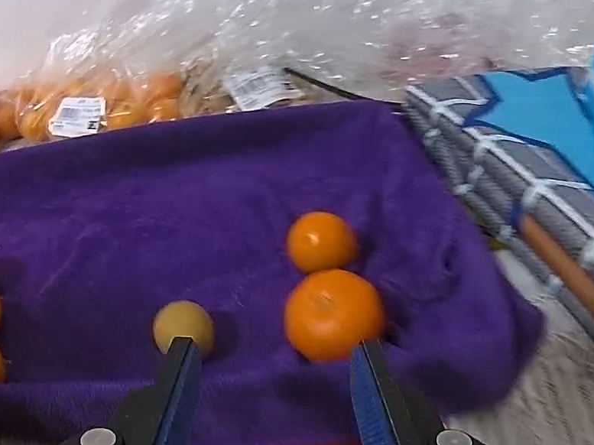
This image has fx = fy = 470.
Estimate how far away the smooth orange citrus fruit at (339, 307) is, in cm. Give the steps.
Actual span: about 4.0 cm
Opposite edges: (289, 341), (372, 286)
Span in pixels = sqrt((372 - 289)^2 + (341 - 286)^2) = 100 px
Depth = focal length * actual span / span in pixels = 470 * 4.0 / 100 = 18.8 cm
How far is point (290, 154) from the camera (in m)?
0.317
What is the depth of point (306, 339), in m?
0.183
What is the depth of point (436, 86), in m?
0.285
